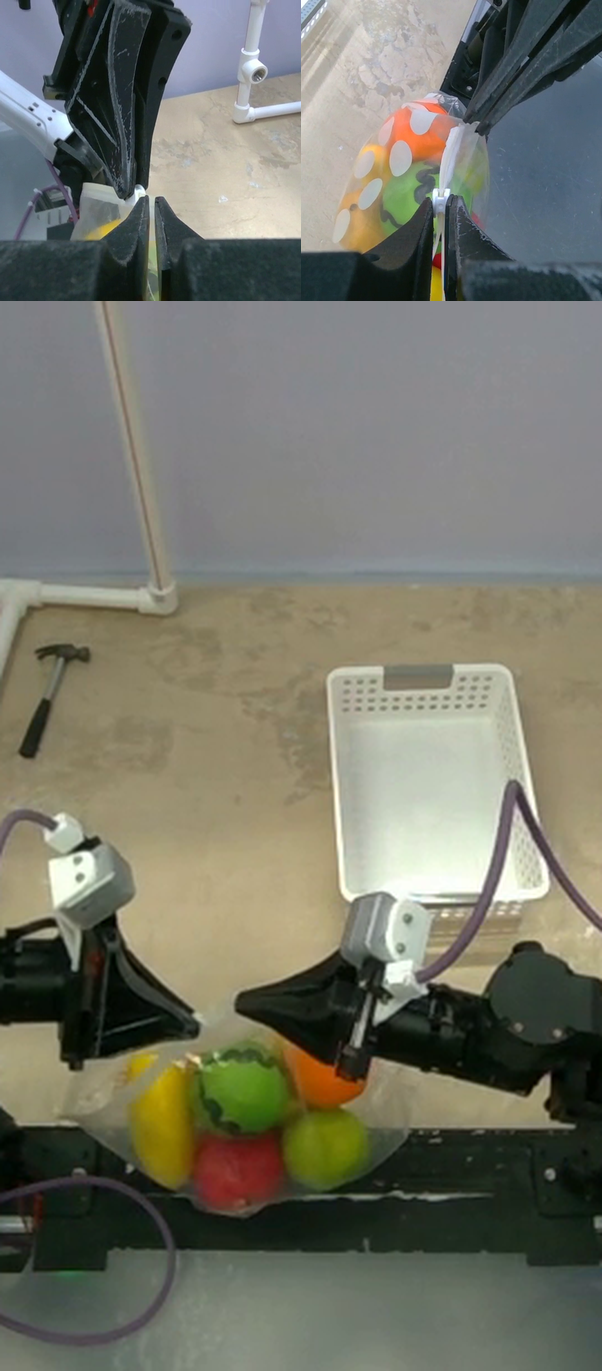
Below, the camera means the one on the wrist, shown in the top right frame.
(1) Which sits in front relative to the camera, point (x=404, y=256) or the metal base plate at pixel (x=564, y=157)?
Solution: Point (x=404, y=256).
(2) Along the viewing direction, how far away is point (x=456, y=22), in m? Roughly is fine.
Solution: Roughly 0.59 meters.
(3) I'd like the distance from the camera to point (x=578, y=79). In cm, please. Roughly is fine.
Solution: Roughly 71 centimeters.
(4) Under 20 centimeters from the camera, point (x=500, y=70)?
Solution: Yes.
